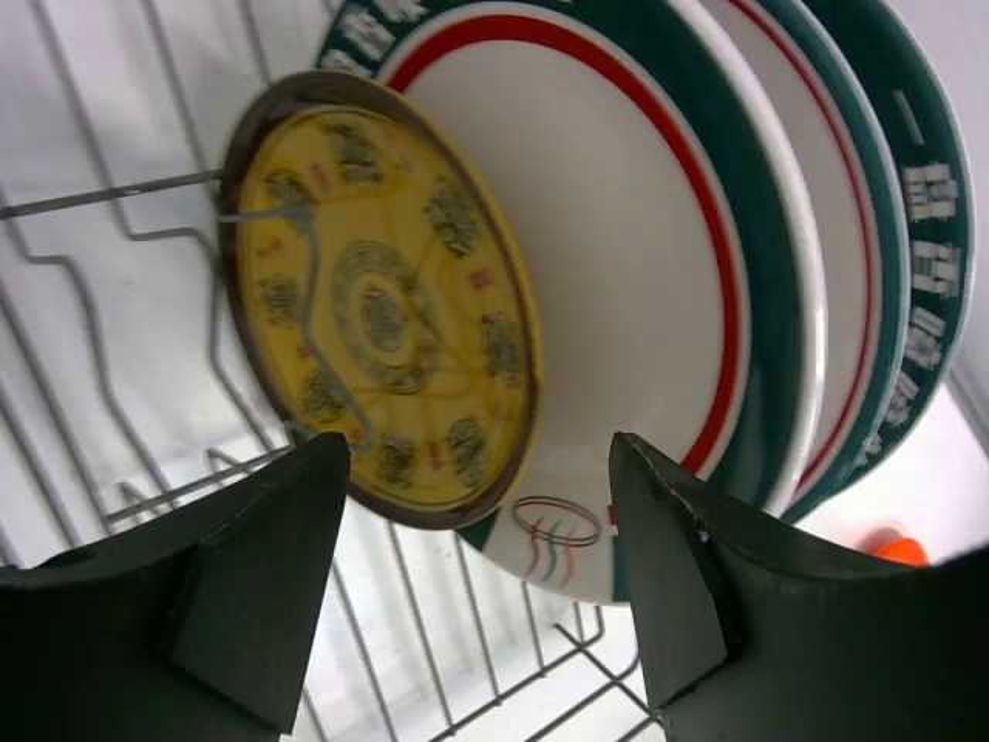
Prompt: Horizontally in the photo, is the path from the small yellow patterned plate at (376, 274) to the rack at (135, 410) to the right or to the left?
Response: left

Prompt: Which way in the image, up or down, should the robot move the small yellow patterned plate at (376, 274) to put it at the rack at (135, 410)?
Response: down

